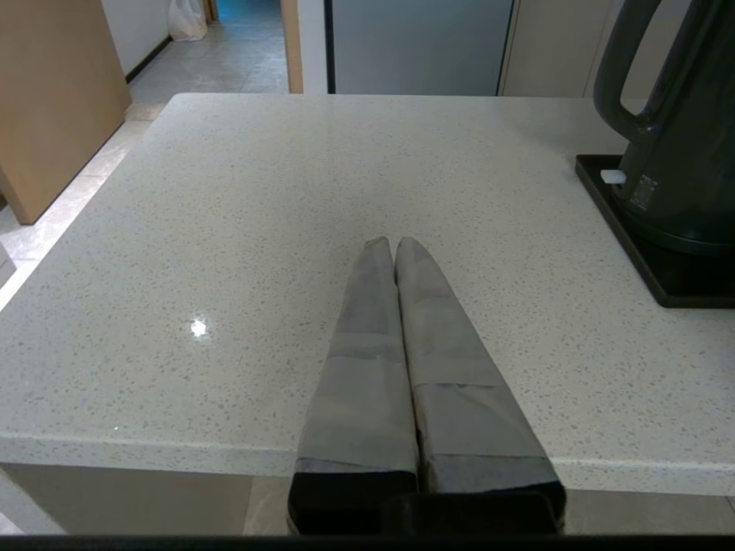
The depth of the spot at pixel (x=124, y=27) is 323.5 cm.
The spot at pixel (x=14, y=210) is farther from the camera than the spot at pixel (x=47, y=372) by 169.8 cm.
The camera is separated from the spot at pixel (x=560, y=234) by 51.0 cm.
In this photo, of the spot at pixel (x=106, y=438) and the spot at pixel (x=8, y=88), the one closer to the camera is the spot at pixel (x=106, y=438).
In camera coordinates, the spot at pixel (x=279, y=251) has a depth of 48.1 cm.
